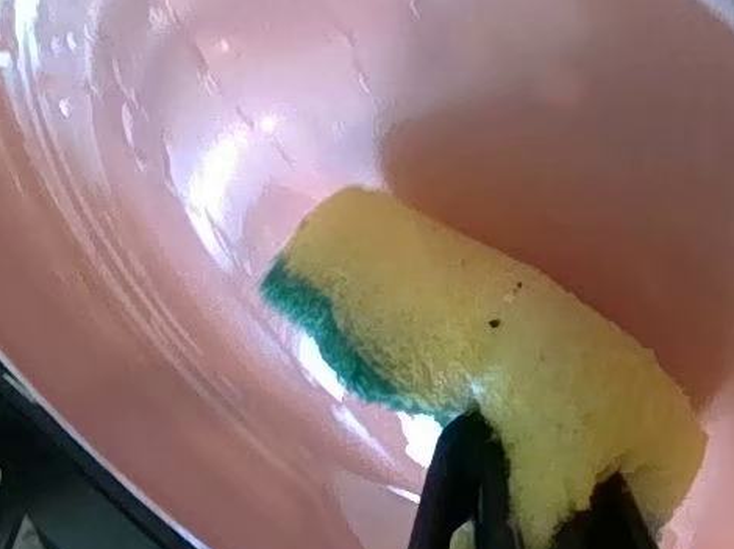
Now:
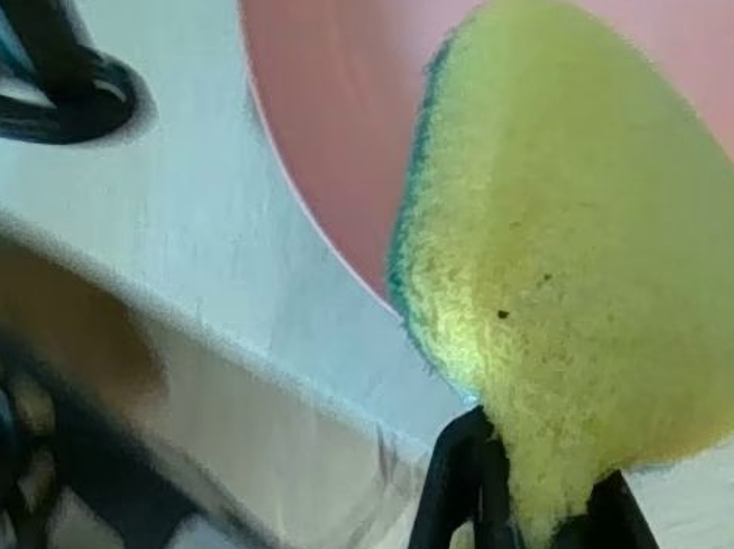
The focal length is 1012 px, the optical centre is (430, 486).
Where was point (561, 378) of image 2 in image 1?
moved
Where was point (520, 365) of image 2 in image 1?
moved
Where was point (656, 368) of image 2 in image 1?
moved
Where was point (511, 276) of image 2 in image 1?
moved
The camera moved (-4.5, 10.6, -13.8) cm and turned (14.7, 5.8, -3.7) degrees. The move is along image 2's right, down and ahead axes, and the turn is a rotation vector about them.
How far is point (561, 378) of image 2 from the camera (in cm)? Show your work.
Match in image 1: it moved, so can't triangulate
Depth ≈ 11.7 cm
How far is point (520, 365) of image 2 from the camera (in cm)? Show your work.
Match in image 1: it moved, so can't triangulate
Depth ≈ 11.7 cm
